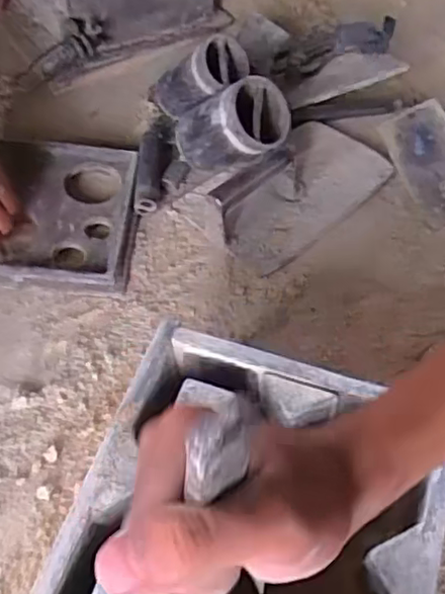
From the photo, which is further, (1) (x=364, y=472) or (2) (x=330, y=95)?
(2) (x=330, y=95)

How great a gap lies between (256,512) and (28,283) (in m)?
0.499

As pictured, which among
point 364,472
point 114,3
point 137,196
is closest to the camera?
point 364,472

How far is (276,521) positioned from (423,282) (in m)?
0.510

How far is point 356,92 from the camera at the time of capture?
811 mm

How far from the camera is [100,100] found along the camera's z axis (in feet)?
2.676

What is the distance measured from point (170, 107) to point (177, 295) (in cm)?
24.1

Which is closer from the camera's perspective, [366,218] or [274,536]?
[274,536]

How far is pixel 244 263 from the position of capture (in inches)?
26.33

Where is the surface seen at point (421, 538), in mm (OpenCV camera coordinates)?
(123, 149, 394)

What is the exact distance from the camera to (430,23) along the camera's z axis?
3.282ft

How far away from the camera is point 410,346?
622mm

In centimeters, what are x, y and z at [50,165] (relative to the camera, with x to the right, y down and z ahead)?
(-19.3, -14.7, 73.2)

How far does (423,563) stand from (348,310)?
0.963 feet

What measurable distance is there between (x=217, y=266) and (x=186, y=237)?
5.0 cm

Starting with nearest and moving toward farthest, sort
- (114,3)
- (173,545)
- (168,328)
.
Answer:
(173,545) < (168,328) < (114,3)

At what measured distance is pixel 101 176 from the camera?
746 millimetres

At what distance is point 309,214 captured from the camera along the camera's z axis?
2.329 ft

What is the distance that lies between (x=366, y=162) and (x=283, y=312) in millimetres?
227

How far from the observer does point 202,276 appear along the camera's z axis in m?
0.665

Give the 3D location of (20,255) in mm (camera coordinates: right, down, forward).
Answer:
(-210, -43, 681)

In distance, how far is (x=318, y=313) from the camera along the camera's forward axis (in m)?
0.637

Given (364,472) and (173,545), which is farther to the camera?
(364,472)
